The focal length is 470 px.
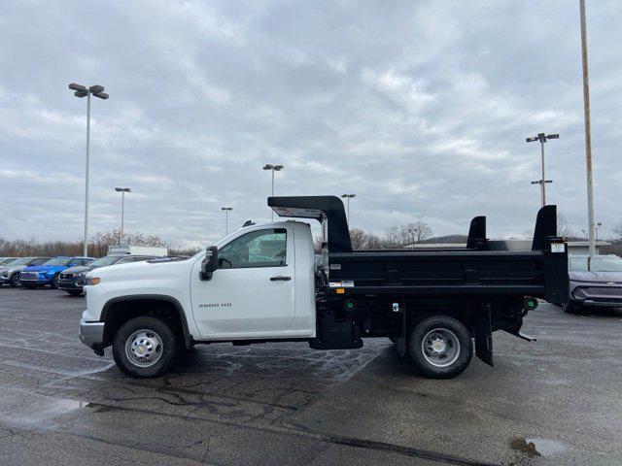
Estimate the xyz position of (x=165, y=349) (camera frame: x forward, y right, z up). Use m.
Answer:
(6.45, -1.99, -1.59)

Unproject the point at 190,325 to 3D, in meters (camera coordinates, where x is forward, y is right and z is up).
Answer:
(6.36, -1.63, -1.25)

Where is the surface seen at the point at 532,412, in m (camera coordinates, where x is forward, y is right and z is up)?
(5.23, 2.45, -1.99)

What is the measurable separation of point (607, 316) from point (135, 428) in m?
13.1

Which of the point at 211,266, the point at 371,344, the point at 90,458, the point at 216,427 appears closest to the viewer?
the point at 90,458

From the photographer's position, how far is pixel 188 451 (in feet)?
13.7

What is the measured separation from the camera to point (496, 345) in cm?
900

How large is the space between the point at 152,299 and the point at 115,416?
69.0 inches

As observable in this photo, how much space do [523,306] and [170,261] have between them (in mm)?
5086

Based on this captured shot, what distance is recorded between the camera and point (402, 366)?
285 inches

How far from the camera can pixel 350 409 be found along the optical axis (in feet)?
17.4

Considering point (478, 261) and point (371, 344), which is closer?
point (478, 261)

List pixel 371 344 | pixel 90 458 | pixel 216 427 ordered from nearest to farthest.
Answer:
1. pixel 90 458
2. pixel 216 427
3. pixel 371 344

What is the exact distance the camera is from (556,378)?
662 centimetres

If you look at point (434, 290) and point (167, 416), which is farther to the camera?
point (434, 290)

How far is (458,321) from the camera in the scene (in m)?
6.58

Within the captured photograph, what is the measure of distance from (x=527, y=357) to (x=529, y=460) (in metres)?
4.28

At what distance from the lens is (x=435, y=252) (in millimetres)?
6484

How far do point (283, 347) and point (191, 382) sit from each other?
264 centimetres

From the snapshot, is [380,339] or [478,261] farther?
[380,339]

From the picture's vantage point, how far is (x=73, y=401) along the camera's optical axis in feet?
18.3

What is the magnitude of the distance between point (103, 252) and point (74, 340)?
61.7 m

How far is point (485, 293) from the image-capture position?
20.6 ft
